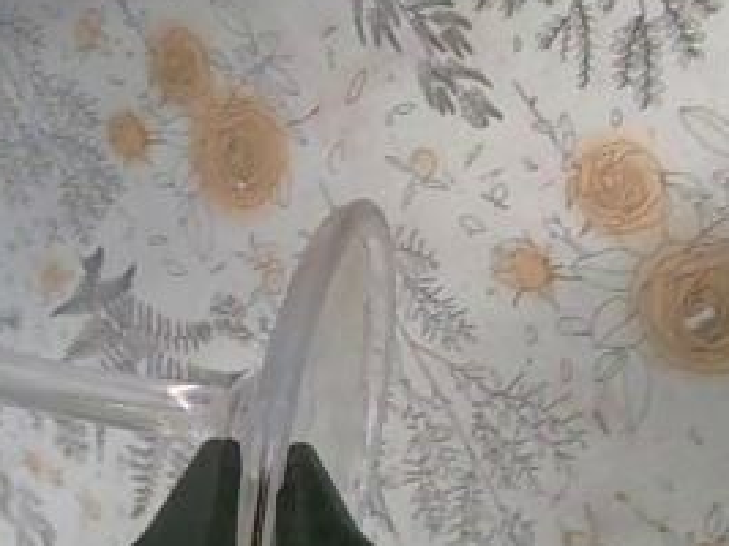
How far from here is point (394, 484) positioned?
38.0 centimetres

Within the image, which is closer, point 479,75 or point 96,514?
point 479,75

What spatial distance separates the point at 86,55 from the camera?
42.4cm

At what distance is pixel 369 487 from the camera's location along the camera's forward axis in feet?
1.21

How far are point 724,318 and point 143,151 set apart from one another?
0.742ft

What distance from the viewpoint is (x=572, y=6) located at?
12.42 inches

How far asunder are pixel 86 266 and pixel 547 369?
209mm

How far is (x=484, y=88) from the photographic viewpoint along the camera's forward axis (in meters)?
0.33

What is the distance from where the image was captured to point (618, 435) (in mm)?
330

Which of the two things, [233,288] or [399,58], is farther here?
[233,288]

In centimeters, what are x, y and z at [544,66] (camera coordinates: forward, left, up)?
(32.3, -5.3, 6.1)

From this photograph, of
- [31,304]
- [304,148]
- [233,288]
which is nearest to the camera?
[304,148]

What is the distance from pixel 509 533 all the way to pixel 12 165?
0.870 ft

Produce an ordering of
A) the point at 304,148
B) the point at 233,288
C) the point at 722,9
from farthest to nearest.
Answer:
the point at 233,288 → the point at 304,148 → the point at 722,9

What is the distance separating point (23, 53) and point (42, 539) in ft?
0.75

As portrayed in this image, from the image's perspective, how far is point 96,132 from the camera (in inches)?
16.85

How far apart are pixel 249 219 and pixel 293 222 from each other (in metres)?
0.02

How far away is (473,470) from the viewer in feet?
1.18

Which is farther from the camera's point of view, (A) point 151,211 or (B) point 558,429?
(A) point 151,211

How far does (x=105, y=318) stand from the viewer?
17.55 inches

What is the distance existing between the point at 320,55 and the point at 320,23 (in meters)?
0.01

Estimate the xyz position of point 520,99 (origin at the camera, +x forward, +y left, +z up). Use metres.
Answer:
(0.329, -0.046, 0.052)

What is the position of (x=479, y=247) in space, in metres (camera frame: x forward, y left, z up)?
(0.345, -0.036, 0.008)
